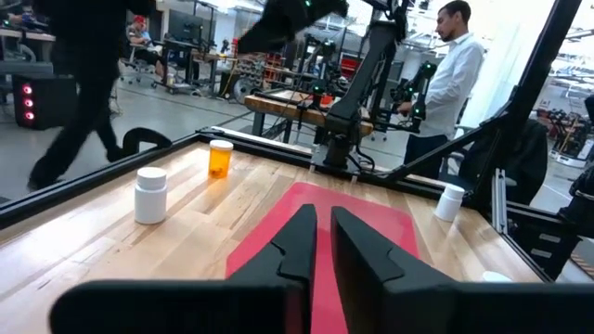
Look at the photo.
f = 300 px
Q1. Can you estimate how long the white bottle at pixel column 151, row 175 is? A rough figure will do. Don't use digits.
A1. eight centimetres

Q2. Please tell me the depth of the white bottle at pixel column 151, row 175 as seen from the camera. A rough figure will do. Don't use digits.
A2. thirty-nine centimetres

